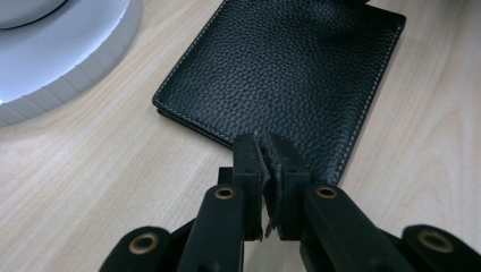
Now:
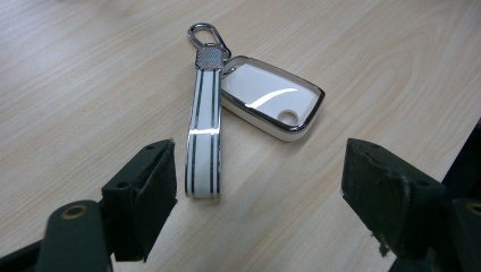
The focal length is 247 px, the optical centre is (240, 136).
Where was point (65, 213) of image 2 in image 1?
on the gripper
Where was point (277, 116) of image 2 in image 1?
out of view
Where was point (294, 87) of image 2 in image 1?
out of view
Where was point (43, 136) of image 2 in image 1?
out of view
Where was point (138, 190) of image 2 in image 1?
on the gripper
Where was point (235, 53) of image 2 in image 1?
out of view
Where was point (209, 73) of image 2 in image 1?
out of view
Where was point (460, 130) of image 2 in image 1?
out of view
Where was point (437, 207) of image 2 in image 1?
on the gripper
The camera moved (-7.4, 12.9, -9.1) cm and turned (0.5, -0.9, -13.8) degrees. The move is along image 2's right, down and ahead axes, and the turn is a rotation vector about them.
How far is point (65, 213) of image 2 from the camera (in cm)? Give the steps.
In image 1: it moves with the camera, so can't triangulate
Depth: about 6.2 cm
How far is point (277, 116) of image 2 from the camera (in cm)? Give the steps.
In image 1: out of view, so can't triangulate
Depth: about 14.4 cm
